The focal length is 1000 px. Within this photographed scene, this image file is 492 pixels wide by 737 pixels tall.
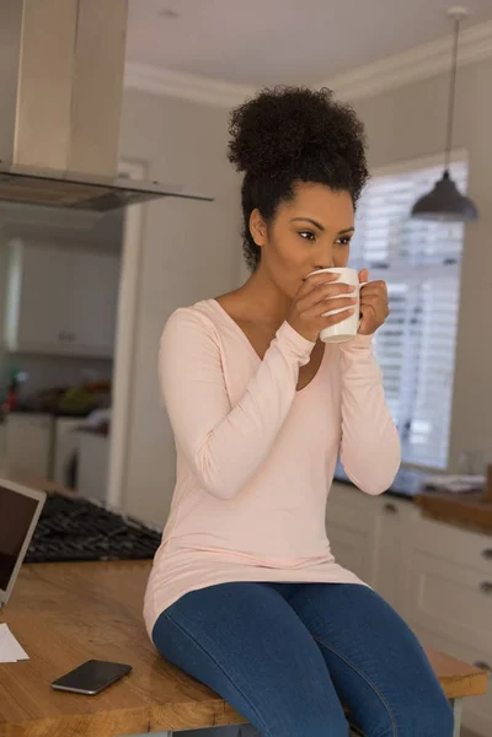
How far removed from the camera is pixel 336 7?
12.9 ft

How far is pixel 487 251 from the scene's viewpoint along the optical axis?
407 cm

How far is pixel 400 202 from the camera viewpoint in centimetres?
469

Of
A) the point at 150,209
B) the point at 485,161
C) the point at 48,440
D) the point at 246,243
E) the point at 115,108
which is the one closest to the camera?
the point at 246,243

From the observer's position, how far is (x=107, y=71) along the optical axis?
2.89 meters

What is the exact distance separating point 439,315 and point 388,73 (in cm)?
118

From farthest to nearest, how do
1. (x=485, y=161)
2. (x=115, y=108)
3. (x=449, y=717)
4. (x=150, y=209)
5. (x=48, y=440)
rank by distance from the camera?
(x=48, y=440) > (x=150, y=209) > (x=485, y=161) > (x=115, y=108) > (x=449, y=717)

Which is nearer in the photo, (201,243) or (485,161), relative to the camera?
(485,161)

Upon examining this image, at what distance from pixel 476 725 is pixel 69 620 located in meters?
1.89

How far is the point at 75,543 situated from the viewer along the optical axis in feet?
7.79

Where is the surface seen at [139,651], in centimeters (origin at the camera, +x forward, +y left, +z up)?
(160, 17, -45)

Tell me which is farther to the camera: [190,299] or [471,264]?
[190,299]

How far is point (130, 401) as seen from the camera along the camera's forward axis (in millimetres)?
5238

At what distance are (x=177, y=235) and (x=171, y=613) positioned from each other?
12.9 ft

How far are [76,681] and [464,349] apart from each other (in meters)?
3.02

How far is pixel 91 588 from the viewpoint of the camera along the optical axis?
2.02 meters

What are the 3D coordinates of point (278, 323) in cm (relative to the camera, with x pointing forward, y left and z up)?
(172, -6, 8)

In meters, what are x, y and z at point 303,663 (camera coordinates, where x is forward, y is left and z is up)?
(1.36, -0.08, -0.40)

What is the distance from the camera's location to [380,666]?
142 centimetres

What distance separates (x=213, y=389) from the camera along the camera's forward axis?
60.1 inches

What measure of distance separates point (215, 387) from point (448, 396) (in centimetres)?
292

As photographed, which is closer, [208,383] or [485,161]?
[208,383]

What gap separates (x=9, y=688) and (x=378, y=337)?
3.58 meters
